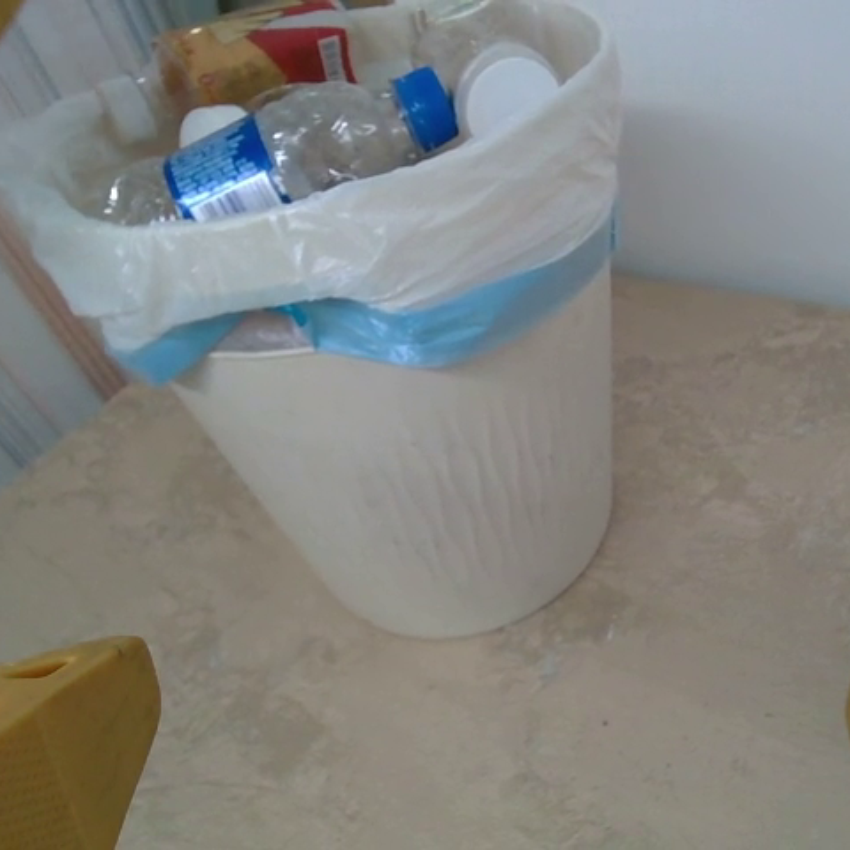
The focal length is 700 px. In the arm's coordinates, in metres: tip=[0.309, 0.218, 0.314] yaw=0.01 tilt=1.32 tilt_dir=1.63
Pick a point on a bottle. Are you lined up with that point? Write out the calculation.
Bottle: pixel (227, 61)
Spot straight below the gripper: below the image
Gap right in the image ≈ -0.136 m
Gap up in the image ≈ 0.325 m
Image right, in the arm's axes = (cos(yaw), sin(yaw)) = (cos(0.01), sin(0.01)) = (1.000, 0.010)
Image up, in the arm's axes = (-sin(yaw), cos(yaw)) = (-0.010, 1.000)
Move = gap right × image right + gap up × image up = -0.136 × (1.000, 0.010) + 0.325 × (-0.010, 1.000) = (-0.139, 0.324) m
Target = tip + move = (0.309, 0.218) + (-0.139, 0.324) = (0.170, 0.542) m
Length of the move = √((-0.139)² + 0.324²) = 0.353 m
Lined up (within 0.02 m)? 0.353 ≥ 0.02, so no
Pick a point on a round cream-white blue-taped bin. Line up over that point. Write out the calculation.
Round cream-white blue-taped bin: pixel (424, 447)
Spot straight below the gripper: below the image
Gap right in the image ≈ -0.055 m
Gap up in the image ≈ 0.171 m
Image right, in the arm's axes = (cos(yaw), sin(yaw)) = (cos(0.01), sin(0.01)) = (1.000, 0.010)
Image up, in the arm's axes = (-sin(yaw), cos(yaw)) = (-0.010, 1.000)
Move = gap right × image right + gap up × image up = -0.055 × (1.000, 0.010) + 0.171 × (-0.010, 1.000) = (-0.057, 0.170) m
Target = tip + move = (0.309, 0.218) + (-0.057, 0.170) = (0.252, 0.388) m
Length of the move = √((-0.057)² + 0.170²) = 0.179 m
Lined up before the move (within 0.02 m)? 0.179 ≥ 0.02, so no
